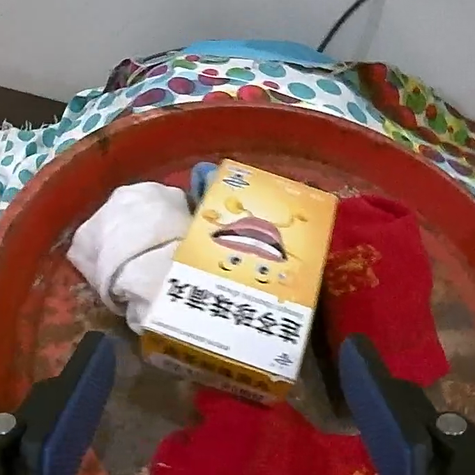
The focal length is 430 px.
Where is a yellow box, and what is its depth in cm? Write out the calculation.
Location: (231, 314)
Opposite edges: (174, 257), (315, 304)
Apparent size = √((315 − 174)² + (304 − 257)²) = 149 px
Physical size ≈ 5.0 cm
Depth = focal length × physical size / apparent size = 430 × 5.0 / 149 = 14.4 cm
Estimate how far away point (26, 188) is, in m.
0.19
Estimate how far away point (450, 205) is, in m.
0.28
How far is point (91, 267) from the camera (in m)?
0.20
